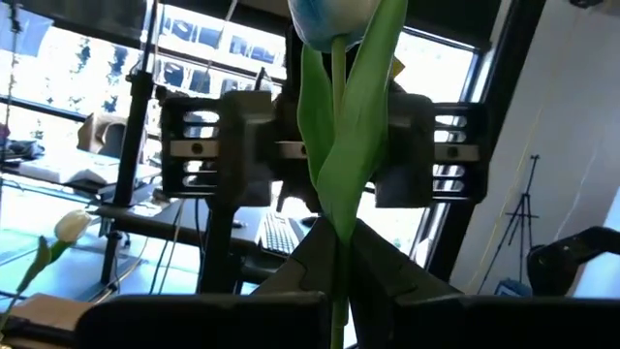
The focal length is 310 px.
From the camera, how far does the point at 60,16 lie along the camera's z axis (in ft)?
9.448

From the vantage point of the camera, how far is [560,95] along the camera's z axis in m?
2.764

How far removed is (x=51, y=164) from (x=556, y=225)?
13.076 ft

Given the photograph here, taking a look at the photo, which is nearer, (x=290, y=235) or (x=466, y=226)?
(x=466, y=226)

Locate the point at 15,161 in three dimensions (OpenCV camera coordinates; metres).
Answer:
(-1.596, -0.089, 1.663)

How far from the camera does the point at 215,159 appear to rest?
0.164m

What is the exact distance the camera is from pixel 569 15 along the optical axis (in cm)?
265.9

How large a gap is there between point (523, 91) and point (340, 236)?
3418 mm

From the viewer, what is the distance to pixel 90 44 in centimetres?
296.0

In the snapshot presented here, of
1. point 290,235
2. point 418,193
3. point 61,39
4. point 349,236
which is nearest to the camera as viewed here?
point 349,236

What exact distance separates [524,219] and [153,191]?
3277 mm

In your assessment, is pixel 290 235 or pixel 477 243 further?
pixel 477 243

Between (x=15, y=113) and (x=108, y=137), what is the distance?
111.1 centimetres

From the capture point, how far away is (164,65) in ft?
10.176

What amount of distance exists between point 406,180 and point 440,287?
0.305ft

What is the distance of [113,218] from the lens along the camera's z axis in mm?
877

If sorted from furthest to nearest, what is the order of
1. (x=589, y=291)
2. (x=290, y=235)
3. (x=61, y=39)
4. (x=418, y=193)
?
(x=61, y=39) → (x=589, y=291) → (x=290, y=235) → (x=418, y=193)

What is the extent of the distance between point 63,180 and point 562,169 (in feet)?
12.483

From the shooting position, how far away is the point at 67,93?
3.018 meters

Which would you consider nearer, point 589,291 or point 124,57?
point 589,291

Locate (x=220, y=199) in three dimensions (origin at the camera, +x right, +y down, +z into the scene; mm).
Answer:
(-48, 11, 161)

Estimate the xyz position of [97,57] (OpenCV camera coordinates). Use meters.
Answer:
(-2.077, -1.159, 2.988)

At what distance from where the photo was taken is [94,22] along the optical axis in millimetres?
2932
